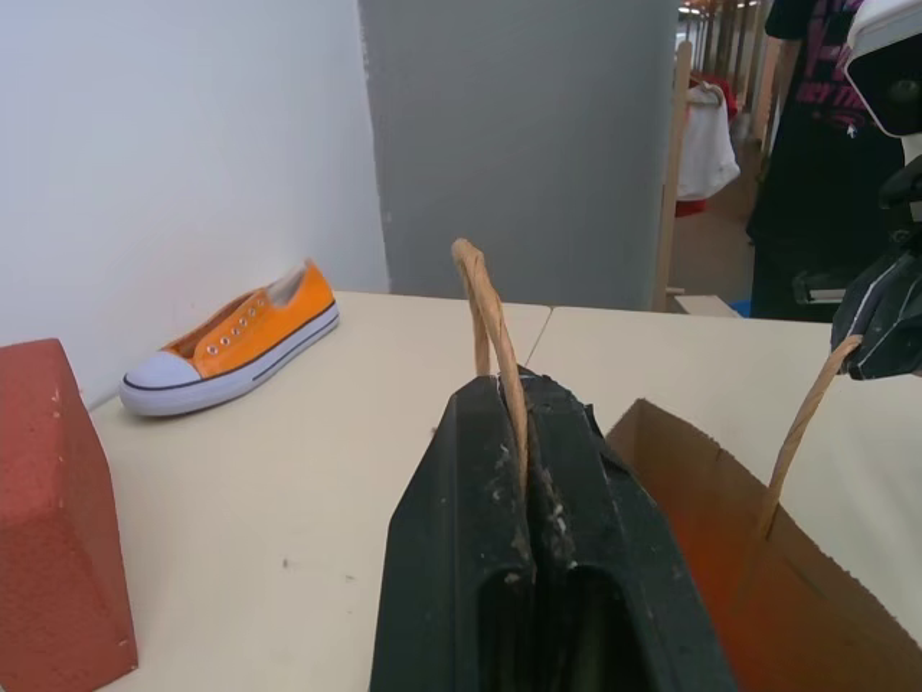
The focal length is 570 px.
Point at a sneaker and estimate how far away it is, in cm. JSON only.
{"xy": [238, 355], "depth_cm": 52.7}
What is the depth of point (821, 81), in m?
0.900
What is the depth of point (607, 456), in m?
0.070
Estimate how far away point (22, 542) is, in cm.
23.0
